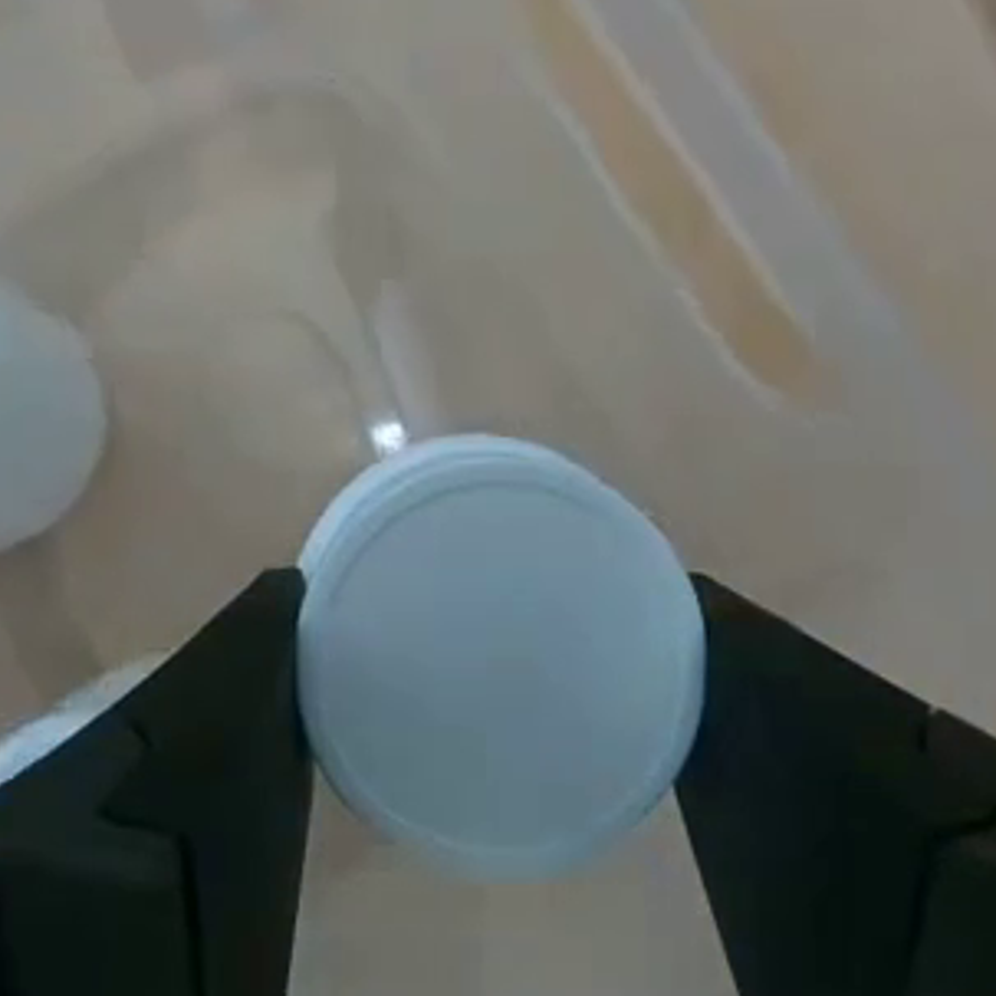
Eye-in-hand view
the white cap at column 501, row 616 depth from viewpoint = 92 millimeters.
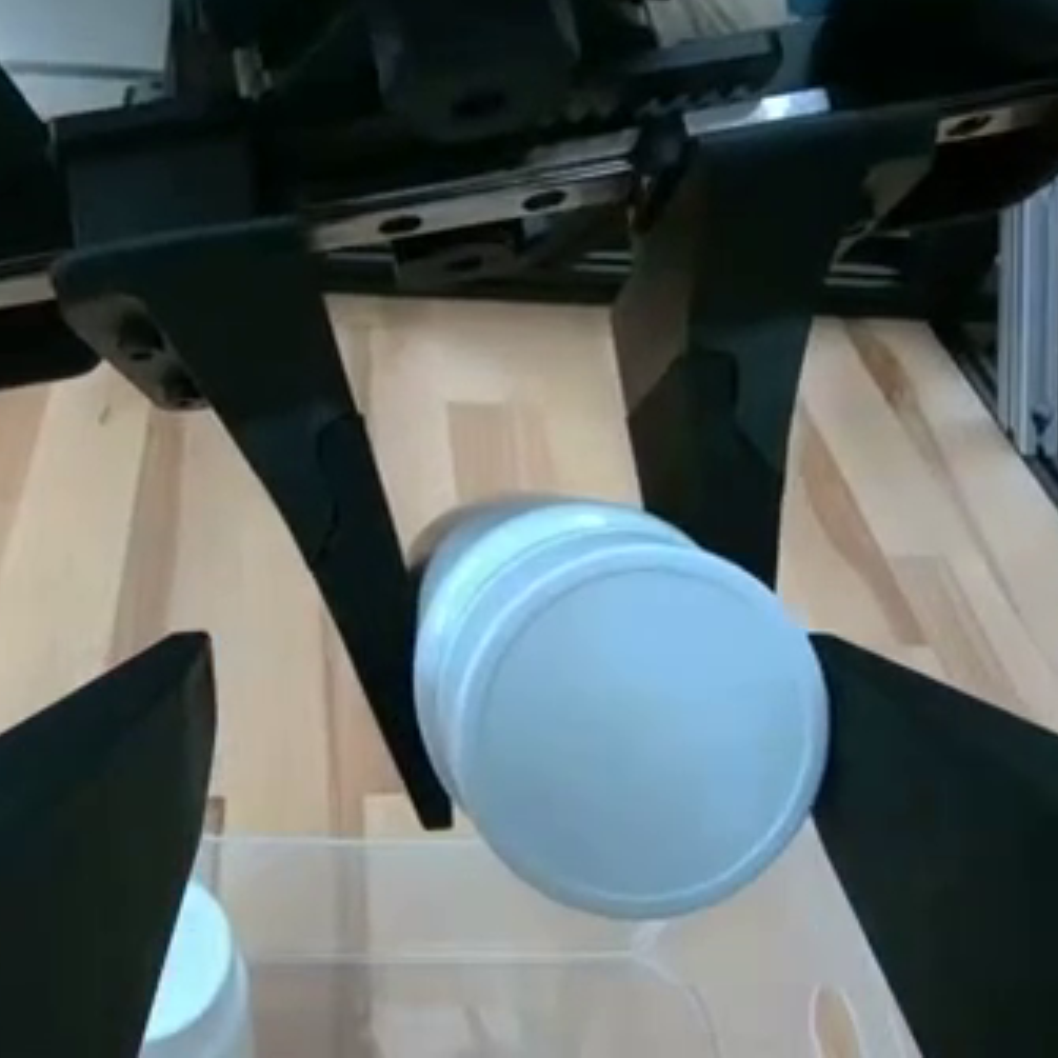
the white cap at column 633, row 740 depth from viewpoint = 97 millimeters.
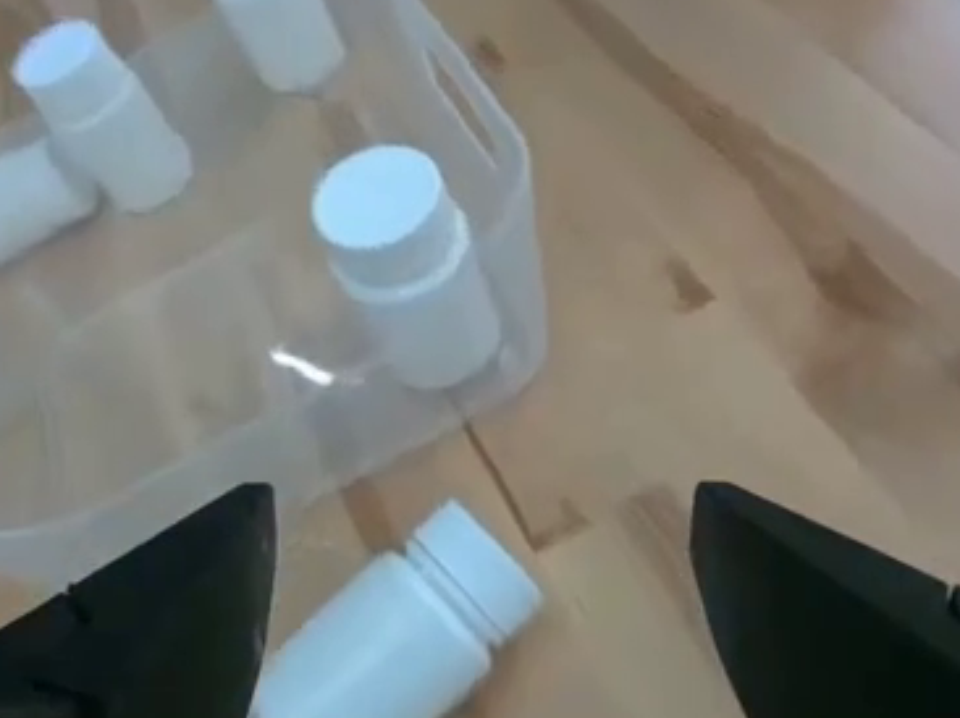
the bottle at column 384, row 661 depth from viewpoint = 201 millimeters.
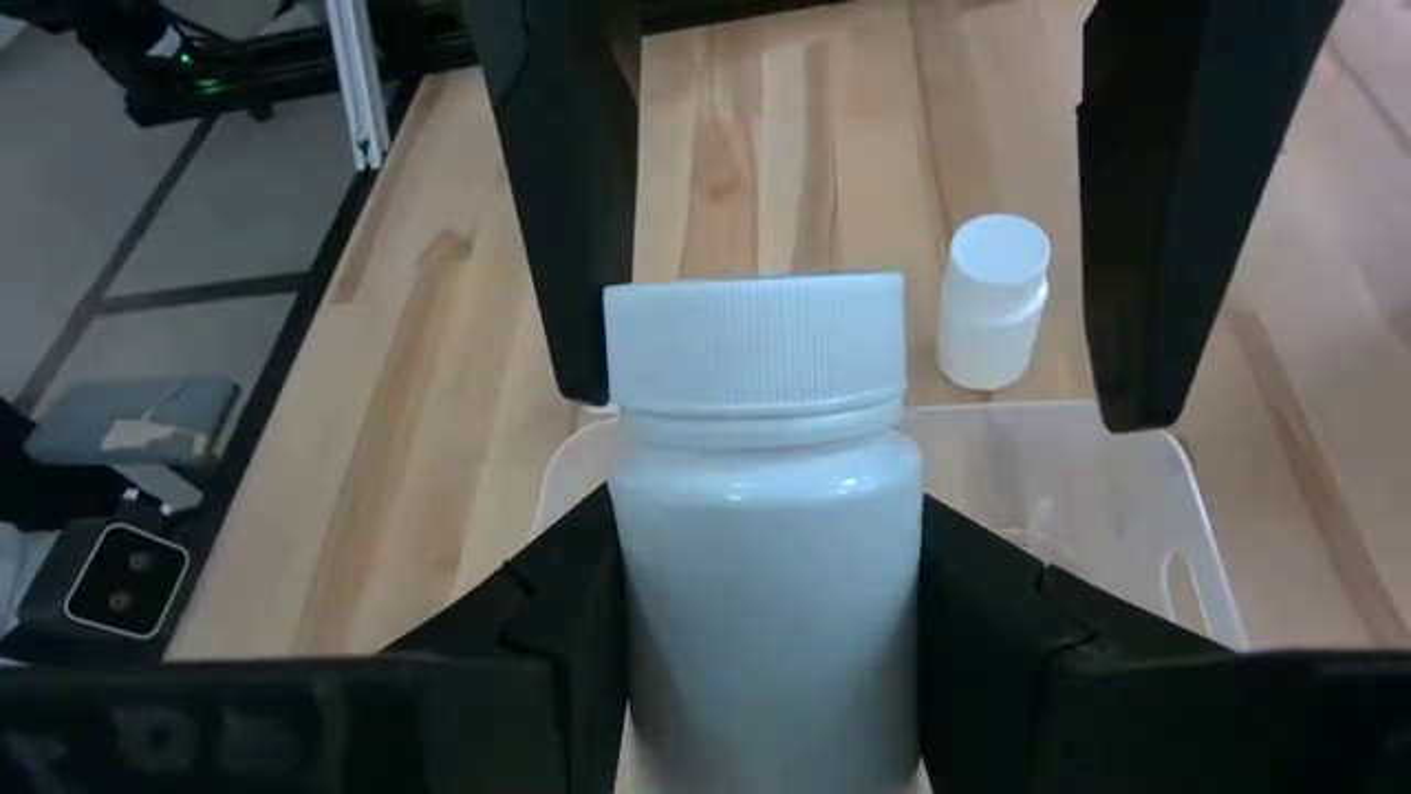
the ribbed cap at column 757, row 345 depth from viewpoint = 71 millimeters.
